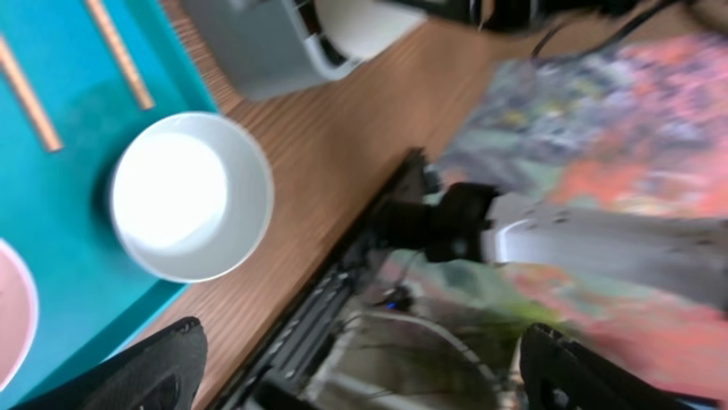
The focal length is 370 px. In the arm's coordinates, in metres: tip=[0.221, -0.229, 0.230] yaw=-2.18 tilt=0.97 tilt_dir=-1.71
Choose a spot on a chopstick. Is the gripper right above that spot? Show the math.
Chopstick: at (31, 96)
Going straight down, the gripper lands at: (73, 237)
Gap right in the image ≈ -0.018 m
Gap up in the image ≈ 0.086 m
Image right, in the arm's axes = (cos(yaw), sin(yaw)) = (cos(-2.18), sin(-2.18)) = (-0.572, -0.820)
Image up, in the arm's axes = (-sin(yaw), cos(yaw)) = (0.820, -0.572)
Move = gap right * image right + gap up * image up = -0.018 * (-0.572, -0.820) + 0.086 * (0.820, -0.572) = (0.081, -0.034) m
Target = tip + move = (0.221, -0.229) + (0.081, -0.034) = (0.302, -0.263) m
Distance to move = sqrt(0.081^2 + (-0.034)^2) = 0.088 m
Lined up (within 0.02 m)? 0.088 >= 0.02, so no
